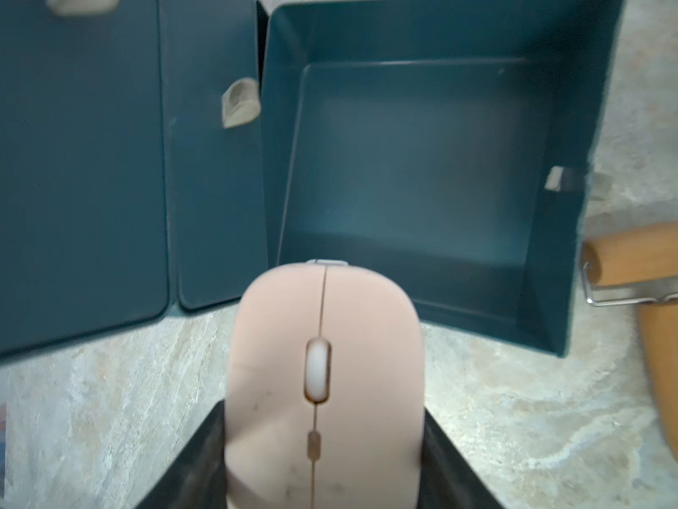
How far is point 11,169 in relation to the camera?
0.077 meters

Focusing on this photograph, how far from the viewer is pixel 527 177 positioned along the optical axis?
0.700 feet

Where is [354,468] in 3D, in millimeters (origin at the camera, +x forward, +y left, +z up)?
(71, -4, -49)

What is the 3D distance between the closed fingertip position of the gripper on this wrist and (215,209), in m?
0.108

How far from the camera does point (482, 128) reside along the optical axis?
0.728 ft

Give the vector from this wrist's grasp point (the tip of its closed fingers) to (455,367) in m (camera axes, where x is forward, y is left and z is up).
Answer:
(0.129, -0.093, -0.031)

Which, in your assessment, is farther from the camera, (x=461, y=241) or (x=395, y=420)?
(x=461, y=241)

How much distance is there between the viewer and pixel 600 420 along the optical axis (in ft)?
0.651

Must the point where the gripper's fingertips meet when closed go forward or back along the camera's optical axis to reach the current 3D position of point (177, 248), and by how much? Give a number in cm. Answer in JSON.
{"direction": "forward", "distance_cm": 2.9}

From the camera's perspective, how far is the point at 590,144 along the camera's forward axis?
151 mm

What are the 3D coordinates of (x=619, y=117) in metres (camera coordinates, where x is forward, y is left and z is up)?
(0.200, -0.189, 0.086)

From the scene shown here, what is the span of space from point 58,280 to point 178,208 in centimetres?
5.0

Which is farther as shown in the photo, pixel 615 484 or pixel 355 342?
pixel 615 484

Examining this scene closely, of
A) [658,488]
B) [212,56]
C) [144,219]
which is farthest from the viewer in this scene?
[658,488]

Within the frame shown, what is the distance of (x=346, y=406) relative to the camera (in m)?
0.071

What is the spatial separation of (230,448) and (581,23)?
270mm

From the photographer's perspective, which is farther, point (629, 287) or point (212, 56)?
point (629, 287)

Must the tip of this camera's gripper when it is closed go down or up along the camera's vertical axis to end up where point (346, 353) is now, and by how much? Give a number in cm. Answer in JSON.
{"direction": "up", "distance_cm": 2.7}

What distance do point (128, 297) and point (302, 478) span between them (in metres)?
0.086

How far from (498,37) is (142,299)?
26.0 cm

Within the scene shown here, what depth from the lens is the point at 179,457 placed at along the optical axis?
6.8 centimetres

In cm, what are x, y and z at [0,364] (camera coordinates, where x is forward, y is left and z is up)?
(7.5, 9.3, -2.8)

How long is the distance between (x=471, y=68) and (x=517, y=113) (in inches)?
1.90

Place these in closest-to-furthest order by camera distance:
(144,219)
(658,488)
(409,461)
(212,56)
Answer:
1. (409,461)
2. (144,219)
3. (212,56)
4. (658,488)

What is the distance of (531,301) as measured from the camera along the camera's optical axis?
0.193 m

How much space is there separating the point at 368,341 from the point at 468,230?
0.179 metres

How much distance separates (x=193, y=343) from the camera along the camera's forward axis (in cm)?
29.2
